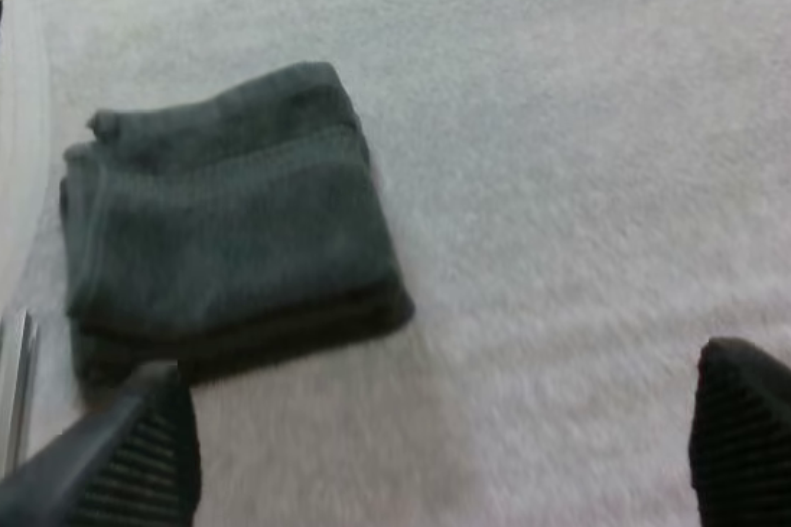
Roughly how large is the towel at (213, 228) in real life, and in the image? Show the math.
True size ≈ 14.4 cm
Opposite edges: (67, 263), (376, 190)
Size in pixels = √((376 - 67)² + (263 - 190)²) = 318 px
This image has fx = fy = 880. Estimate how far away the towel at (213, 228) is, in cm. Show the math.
Depth = focal length · true size / size in pixels = 880 · 14.4 / 318 = 39.8 cm
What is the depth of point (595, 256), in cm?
44.9
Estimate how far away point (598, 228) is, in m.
0.46
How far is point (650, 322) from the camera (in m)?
0.42
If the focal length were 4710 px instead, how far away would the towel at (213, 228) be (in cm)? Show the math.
Depth = focal length · true size / size in pixels = 4710 · 14.4 / 318 = 213.3 cm
